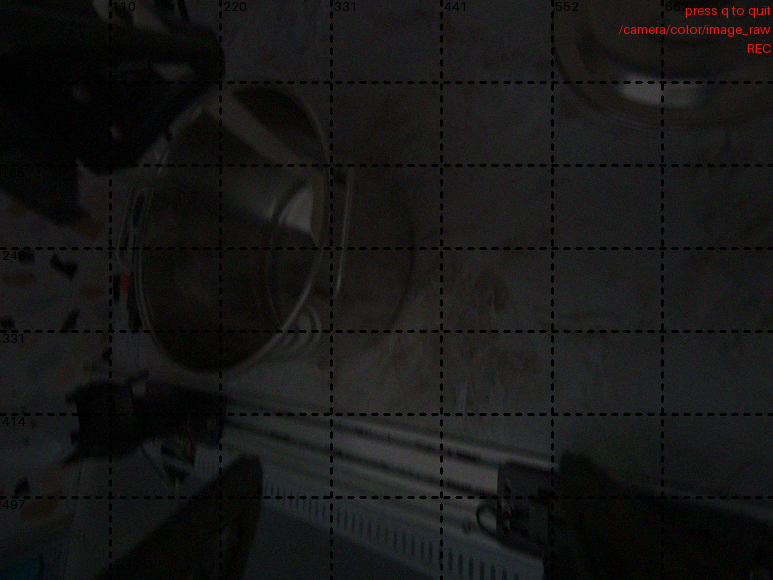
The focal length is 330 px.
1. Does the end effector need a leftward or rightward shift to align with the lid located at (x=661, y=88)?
right
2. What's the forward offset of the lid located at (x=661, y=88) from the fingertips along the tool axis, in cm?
approximately 28.6 centimetres
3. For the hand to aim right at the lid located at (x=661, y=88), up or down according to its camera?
up
